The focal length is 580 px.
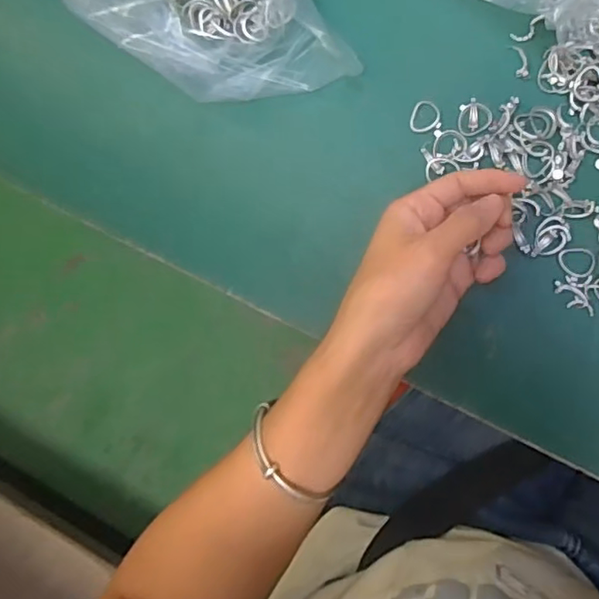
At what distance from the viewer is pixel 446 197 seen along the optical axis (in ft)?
1.026

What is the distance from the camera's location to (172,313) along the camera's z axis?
1.277 m

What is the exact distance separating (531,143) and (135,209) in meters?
0.265

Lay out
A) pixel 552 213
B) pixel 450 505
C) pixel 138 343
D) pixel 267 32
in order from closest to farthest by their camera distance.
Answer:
1. pixel 552 213
2. pixel 267 32
3. pixel 450 505
4. pixel 138 343

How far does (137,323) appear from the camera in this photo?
4.157 feet

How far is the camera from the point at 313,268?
377mm

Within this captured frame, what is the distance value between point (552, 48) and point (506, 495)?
0.324m

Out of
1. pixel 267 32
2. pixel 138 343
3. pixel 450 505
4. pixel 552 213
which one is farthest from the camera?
pixel 138 343

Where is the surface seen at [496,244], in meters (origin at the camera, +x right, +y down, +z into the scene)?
(0.109, -0.031, 0.308)

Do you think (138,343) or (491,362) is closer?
(491,362)

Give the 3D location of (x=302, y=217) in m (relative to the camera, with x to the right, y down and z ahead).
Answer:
(0.004, -0.055, 0.380)

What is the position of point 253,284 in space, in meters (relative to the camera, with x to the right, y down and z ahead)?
(-0.027, -0.013, 0.390)

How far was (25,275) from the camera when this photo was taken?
49.67 inches

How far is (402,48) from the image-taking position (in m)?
0.348

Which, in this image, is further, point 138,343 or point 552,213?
point 138,343

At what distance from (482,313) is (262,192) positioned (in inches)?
6.38

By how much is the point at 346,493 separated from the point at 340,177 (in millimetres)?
259

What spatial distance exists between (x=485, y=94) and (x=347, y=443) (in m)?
0.222

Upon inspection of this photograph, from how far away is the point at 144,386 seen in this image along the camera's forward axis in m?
1.300

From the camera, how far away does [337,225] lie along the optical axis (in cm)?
37.3

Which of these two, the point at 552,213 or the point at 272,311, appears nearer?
the point at 552,213

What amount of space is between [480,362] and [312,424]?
113 millimetres

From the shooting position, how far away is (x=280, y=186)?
0.385m
